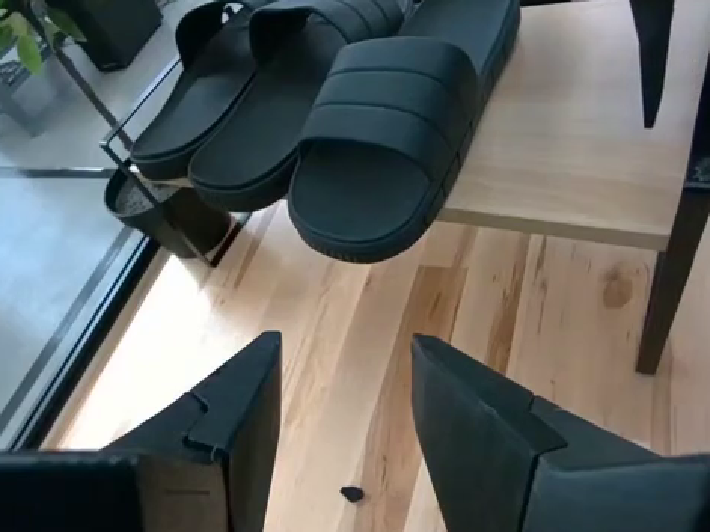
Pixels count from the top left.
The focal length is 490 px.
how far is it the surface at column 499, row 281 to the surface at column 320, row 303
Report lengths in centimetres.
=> roughly 15.7 cm
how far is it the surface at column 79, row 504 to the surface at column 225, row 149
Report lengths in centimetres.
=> roughly 32.2 cm
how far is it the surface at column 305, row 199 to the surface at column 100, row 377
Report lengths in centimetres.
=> roughly 34.8 cm
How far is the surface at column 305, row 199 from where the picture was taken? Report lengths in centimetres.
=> roughly 26.9 cm
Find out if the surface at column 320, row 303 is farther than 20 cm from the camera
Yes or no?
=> yes
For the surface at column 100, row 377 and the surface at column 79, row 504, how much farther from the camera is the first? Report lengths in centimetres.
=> roughly 44.4 cm
